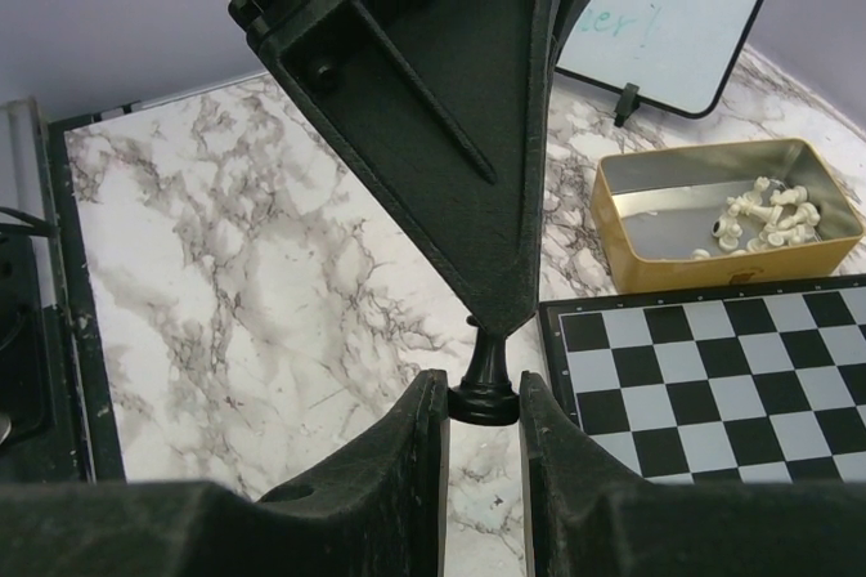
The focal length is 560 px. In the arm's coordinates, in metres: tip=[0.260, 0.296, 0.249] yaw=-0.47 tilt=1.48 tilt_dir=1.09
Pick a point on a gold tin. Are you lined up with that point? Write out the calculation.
Gold tin: at (677, 264)
Going straight down, the gripper lands at: (485, 383)
Offset right in the image ~ 0.140 m
Offset up in the image ~ 0.191 m
Image right, in the arm's axes = (cos(yaw), sin(yaw)) = (cos(-0.47), sin(-0.47)) = (0.892, -0.453)
Image up, in the arm's axes = (-sin(yaw), cos(yaw)) = (0.453, 0.892)
Move = offset right * image right + offset up * image up = 0.140 * (0.892, -0.453) + 0.191 * (0.453, 0.892) = (0.211, 0.107) m
New position = tip + move = (0.260, 0.296) + (0.211, 0.107) = (0.471, 0.403) m
Distance to move = sqrt(0.211**2 + 0.107**2) = 0.237 m
Lined up (within 0.02 m)? 0.237 >= 0.02, so no
